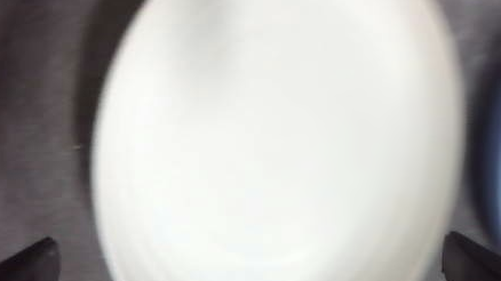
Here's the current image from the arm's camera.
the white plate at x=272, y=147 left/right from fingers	8 millimetres to the right.
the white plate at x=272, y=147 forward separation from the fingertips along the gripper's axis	120 millimetres.
